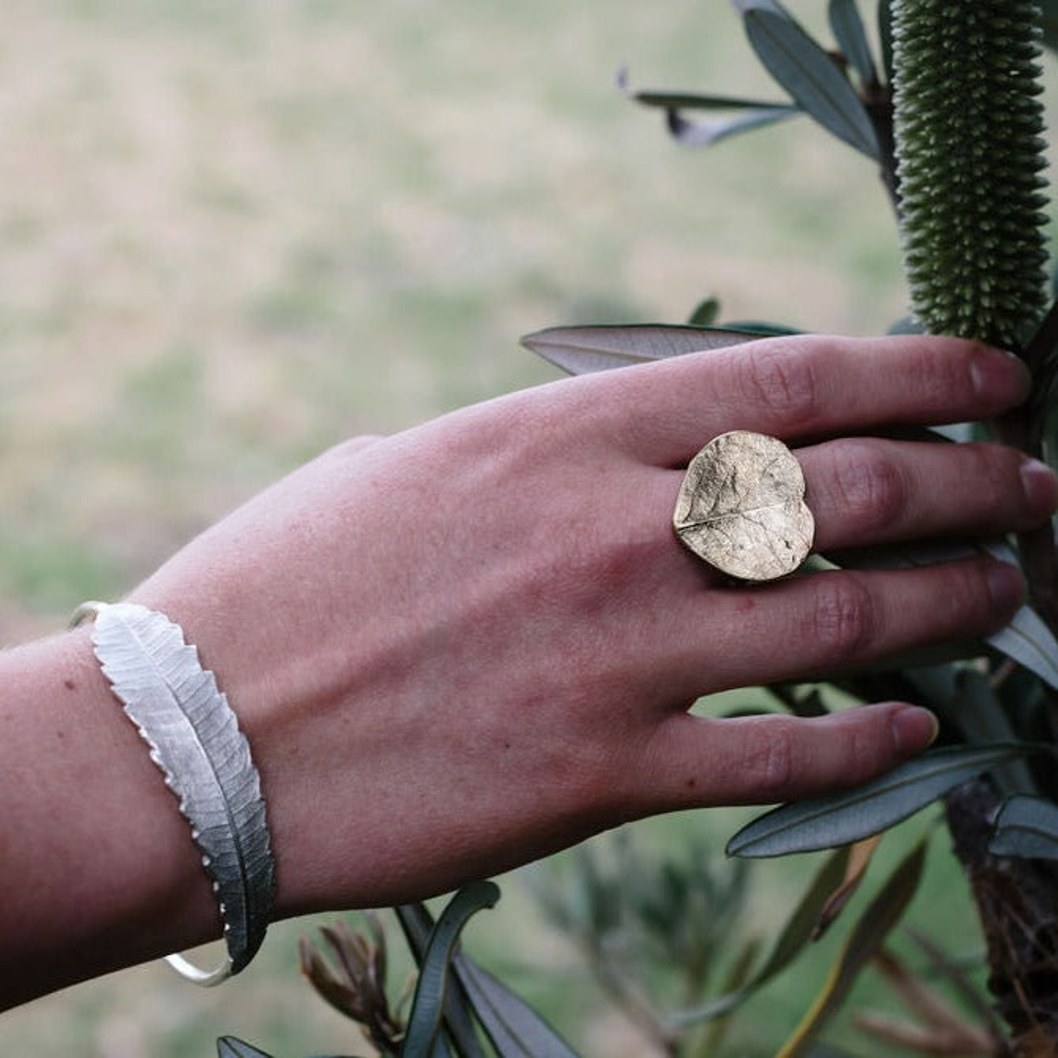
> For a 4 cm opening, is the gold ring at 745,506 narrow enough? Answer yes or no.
Yes.
